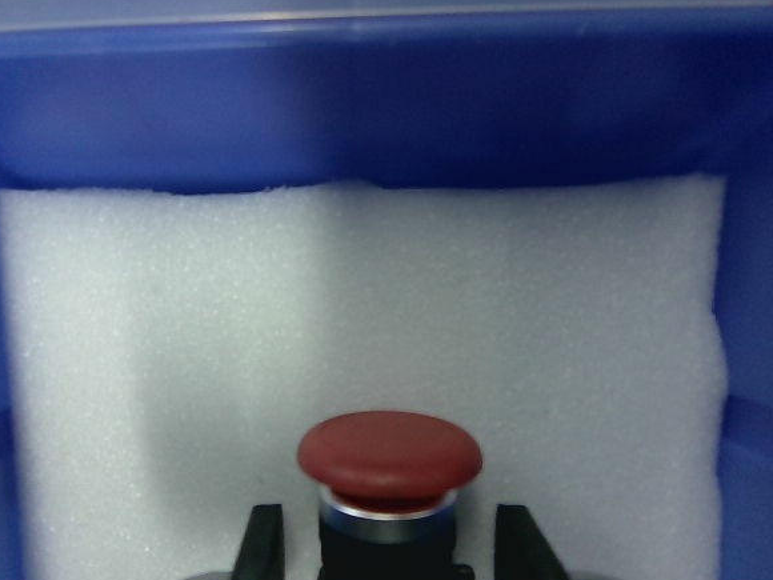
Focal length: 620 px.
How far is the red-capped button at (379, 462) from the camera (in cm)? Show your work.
True size ≈ 4.2 cm
Edge pixels: (297, 462), (481, 462)
Size in pixels = 481 - 297 = 184 px
Distance = focal length · true size / size in pixels = 620 · 4.2 / 184 = 14.2 cm
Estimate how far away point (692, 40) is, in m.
0.117
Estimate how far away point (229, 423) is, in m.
0.170
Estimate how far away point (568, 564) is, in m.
0.169
